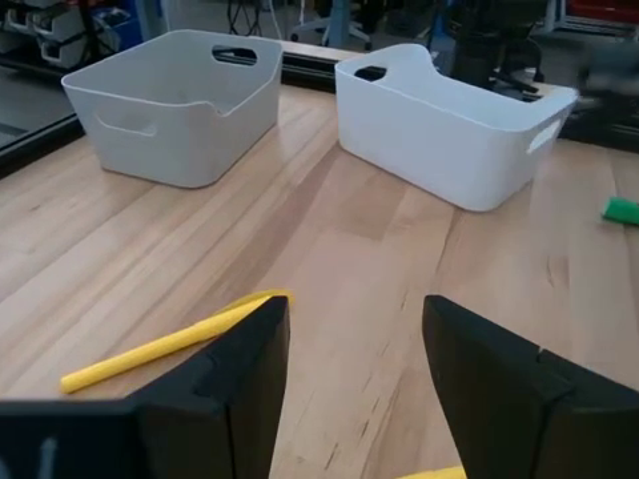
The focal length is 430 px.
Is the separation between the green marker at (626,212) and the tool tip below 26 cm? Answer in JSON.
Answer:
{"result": false}
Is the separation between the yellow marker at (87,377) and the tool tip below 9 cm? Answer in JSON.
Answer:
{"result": false}
